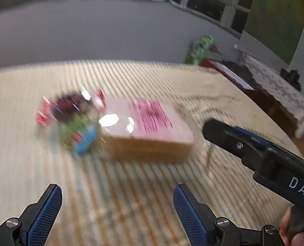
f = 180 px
Operator: How far away does the green-blue packet at pixel [80, 134] sit from the point where this was shot, in mm?
Robot: 162 mm or so.
Operator: How far away does the point at [66, 183] sit from the point where this was shot, in mm?
Robot: 135 mm or so.
Operator: How far away does the red packet at pixel [69, 108] sit from the point where this was shot, in mm?
Robot: 175 mm or so.
Operator: How far away does the point at [31, 198] sit from the point where this was shot, in mm?
Robot: 112 mm or so.
